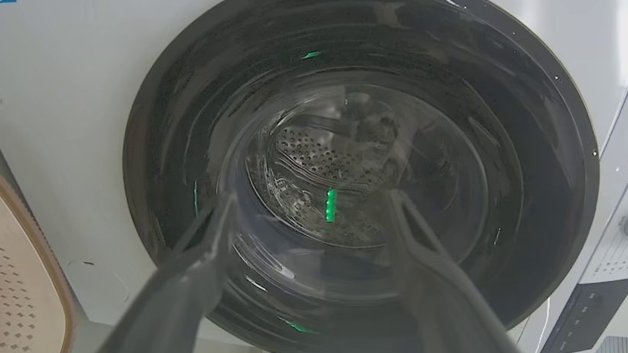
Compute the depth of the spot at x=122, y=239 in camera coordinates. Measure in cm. 52.7
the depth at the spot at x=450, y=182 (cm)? 41.4
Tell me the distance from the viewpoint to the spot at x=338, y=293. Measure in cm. 51.5
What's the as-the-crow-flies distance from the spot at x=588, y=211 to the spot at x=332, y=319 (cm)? 32.4
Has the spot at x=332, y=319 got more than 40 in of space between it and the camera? nope
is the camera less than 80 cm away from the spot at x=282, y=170 yep
